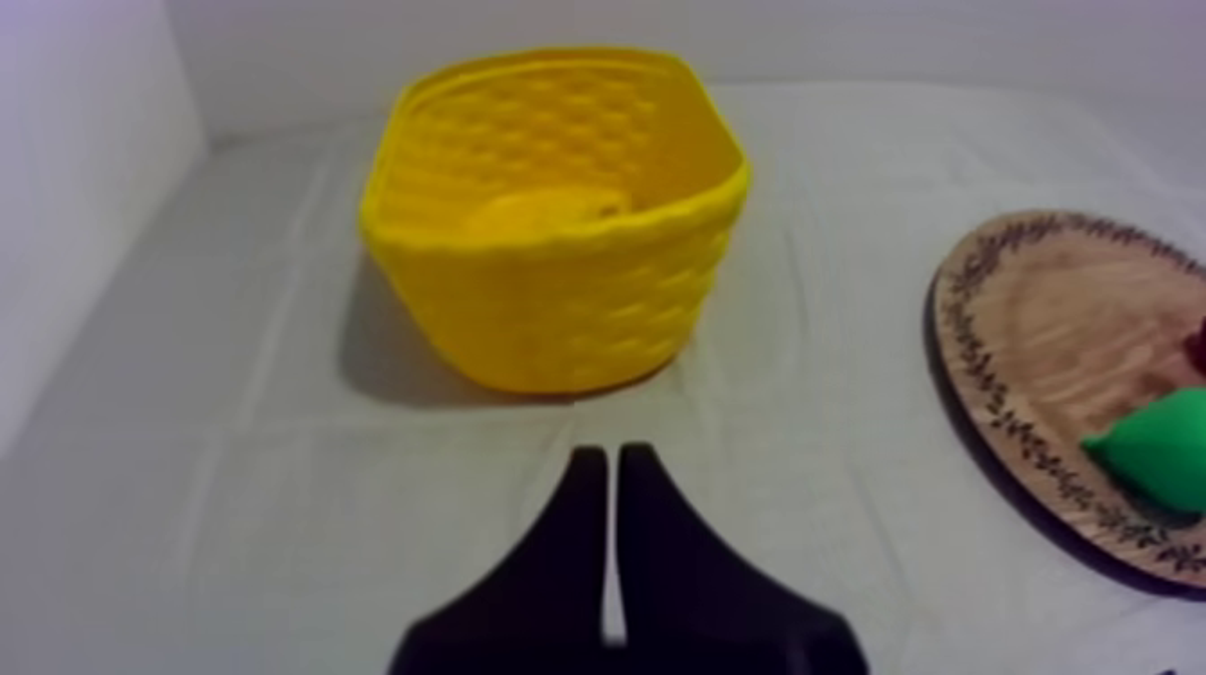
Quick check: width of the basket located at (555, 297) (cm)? approx. 18.2 cm
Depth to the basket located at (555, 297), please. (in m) approx. 0.315 m
